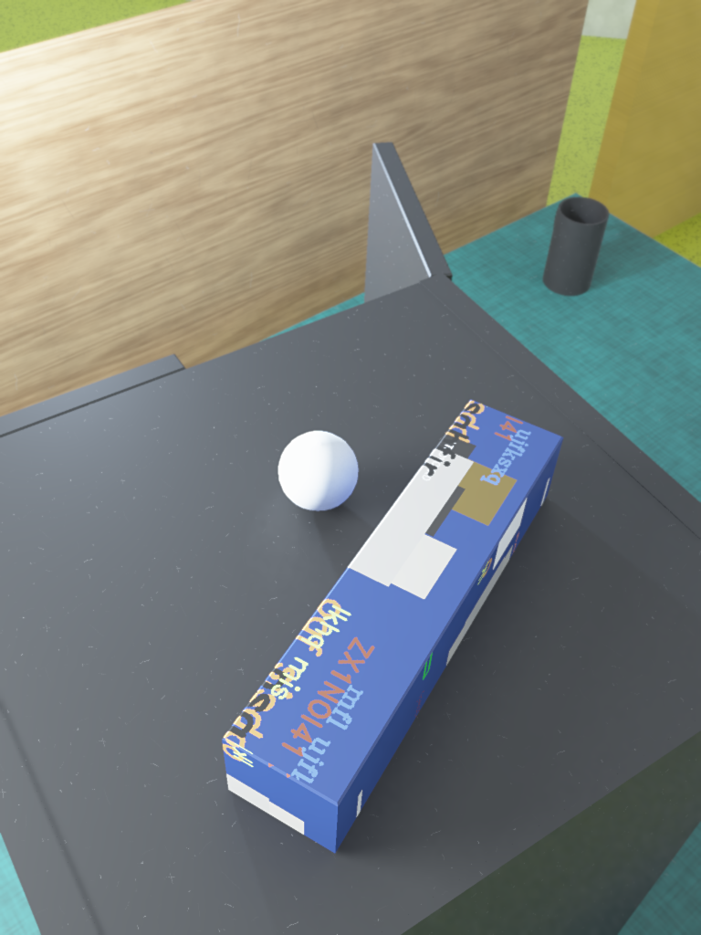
Operator: How far does the camera sit from the mug located at <575, 246>?
Robot: 4.2 ft
Operator: Guess how far the ball located at <318, 470> is from the lens.
Robot: 1.4 ft
Operator: Judging by depth only, is the point at <98, 866> nearer to the viewer than the point at <571, 227>?
Robot: yes
